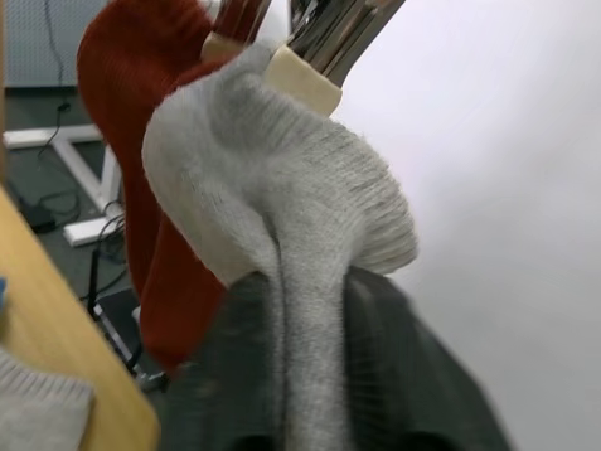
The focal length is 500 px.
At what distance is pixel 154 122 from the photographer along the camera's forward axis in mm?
118

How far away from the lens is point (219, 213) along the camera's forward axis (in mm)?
106

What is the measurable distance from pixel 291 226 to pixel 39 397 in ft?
0.629

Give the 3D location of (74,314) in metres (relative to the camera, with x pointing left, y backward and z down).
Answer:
(0.131, -0.274, 0.051)

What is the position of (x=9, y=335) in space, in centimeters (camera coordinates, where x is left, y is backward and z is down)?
(15.4, -24.6, 5.8)

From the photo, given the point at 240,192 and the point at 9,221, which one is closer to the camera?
the point at 240,192

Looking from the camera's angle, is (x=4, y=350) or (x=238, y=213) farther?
(x=4, y=350)

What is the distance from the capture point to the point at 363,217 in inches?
4.00

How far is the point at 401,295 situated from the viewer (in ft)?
0.261

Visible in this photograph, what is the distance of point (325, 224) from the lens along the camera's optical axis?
96mm

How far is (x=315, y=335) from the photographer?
8.0cm

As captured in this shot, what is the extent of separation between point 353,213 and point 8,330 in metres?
0.229

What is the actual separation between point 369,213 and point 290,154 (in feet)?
0.075

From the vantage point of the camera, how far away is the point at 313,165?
10.8cm

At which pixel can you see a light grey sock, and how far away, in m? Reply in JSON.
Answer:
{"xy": [275, 200], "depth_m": 0.103}

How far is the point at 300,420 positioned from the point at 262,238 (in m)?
0.037

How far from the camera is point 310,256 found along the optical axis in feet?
0.297

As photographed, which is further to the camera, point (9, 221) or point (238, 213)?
point (9, 221)
